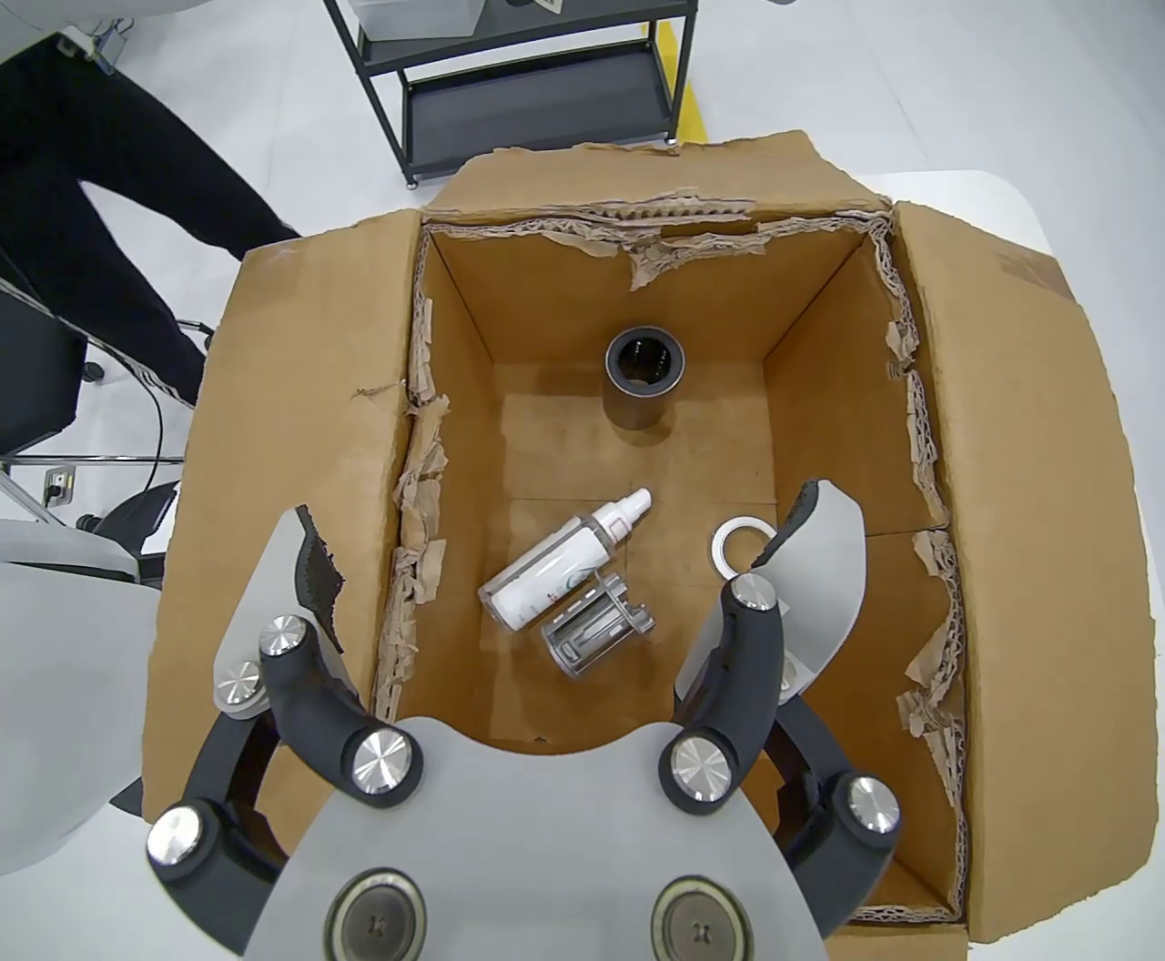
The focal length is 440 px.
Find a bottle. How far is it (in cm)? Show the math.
Pixel: (564, 559)
Endpoints: (490, 614), (650, 496)
Size in pixels = √((650 − 490)² + (614 − 496)²) = 199 px
Real size ≈ 13.6 cm
Distance from the camera = focal length × real size ÷ size in pixels = 440 × 13.6 ÷ 199 = 30.1 cm
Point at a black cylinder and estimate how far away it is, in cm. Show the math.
Pixel: (644, 359)
Endpoints: (605, 376), (680, 379)
Size in pixels = √((680 − 605)² + (379 − 376)²) = 75 px
Real size ≈ 4.7 cm
Distance from the camera = focal length × real size ÷ size in pixels = 440 × 4.7 ÷ 75 = 27.6 cm
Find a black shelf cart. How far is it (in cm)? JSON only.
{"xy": [604, 95], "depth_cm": 124.0}
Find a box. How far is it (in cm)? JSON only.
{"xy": [912, 359], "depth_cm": 18.3}
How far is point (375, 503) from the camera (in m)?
0.191
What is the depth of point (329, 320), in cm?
21.2
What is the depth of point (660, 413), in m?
0.311
